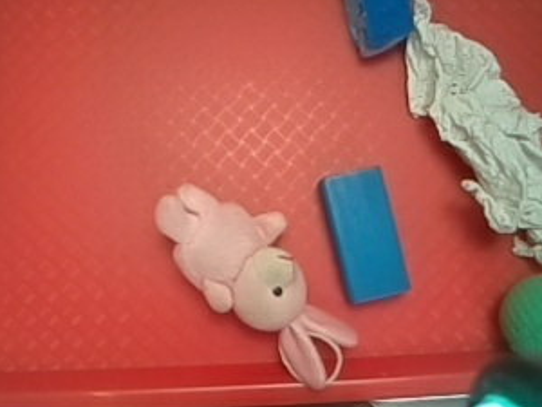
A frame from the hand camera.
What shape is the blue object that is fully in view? It is a rectangular block.
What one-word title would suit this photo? Playthings
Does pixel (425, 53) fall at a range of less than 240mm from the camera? No
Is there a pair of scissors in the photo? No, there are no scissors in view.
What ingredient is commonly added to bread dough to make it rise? Yeast
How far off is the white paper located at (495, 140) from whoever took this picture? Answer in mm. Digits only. 281
